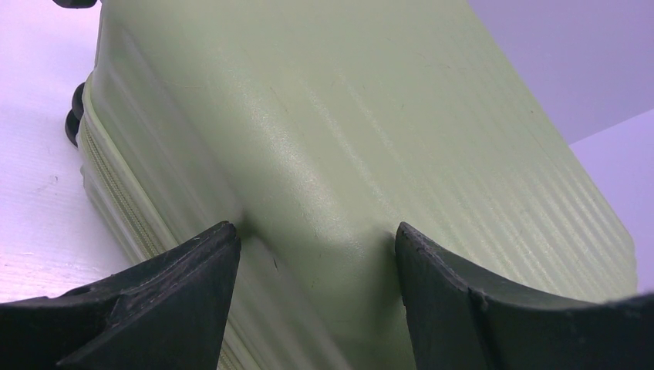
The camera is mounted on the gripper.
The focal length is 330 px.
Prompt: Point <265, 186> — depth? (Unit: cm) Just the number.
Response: 13.2

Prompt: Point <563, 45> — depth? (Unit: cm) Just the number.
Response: 57.4

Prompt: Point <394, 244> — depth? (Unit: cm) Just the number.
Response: 14.9

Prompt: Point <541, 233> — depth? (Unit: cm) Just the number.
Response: 24.1

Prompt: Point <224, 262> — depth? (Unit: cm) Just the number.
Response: 12.5

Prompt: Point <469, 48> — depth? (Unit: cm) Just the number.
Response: 28.6

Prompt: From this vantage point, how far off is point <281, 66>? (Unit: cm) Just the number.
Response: 15.3

